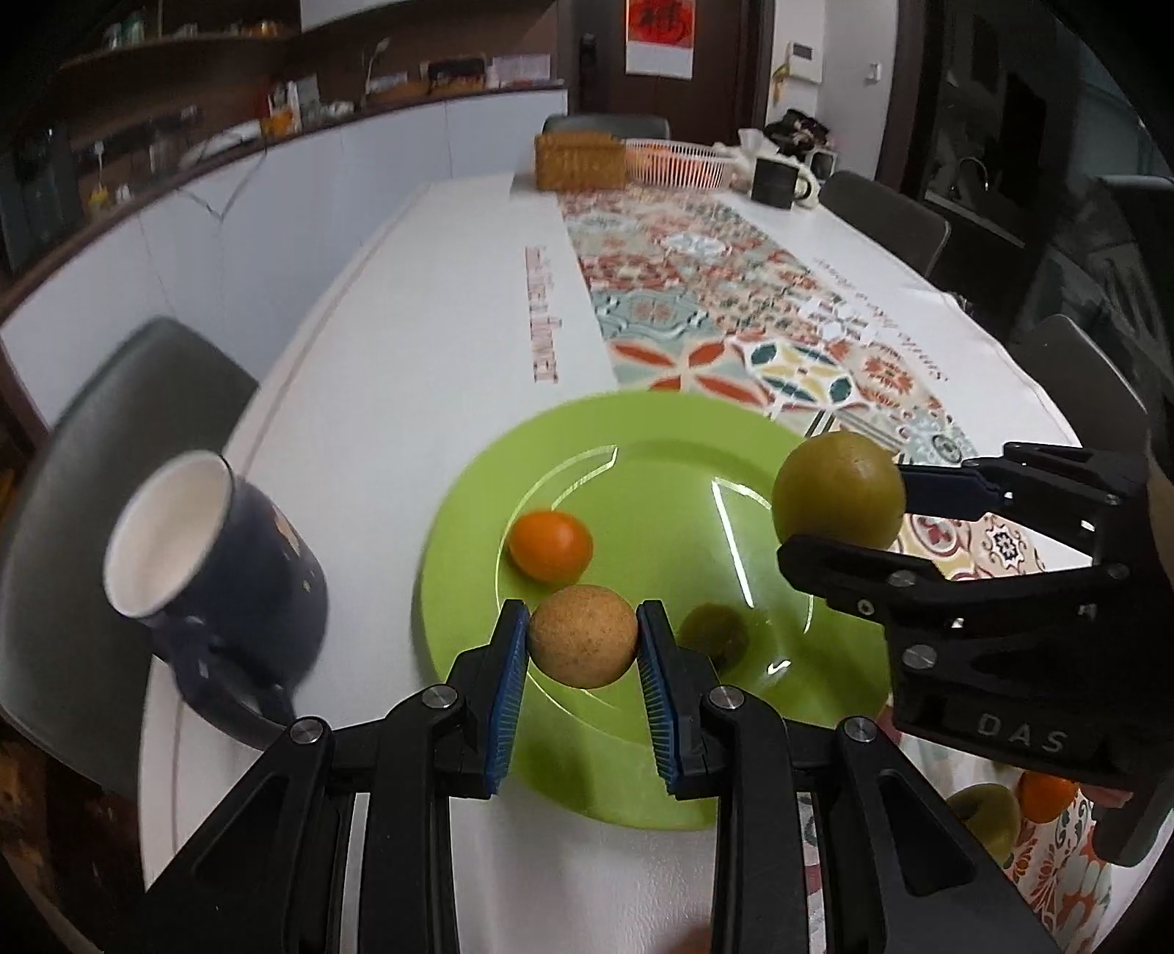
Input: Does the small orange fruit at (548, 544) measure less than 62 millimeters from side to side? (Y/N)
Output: Y
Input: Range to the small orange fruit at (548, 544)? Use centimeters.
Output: I'd say 17.9 centimeters.
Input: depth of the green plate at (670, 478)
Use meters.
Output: Its depth is about 0.232 meters.
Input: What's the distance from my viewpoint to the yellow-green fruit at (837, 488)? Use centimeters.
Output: About 11.8 centimeters from the camera.
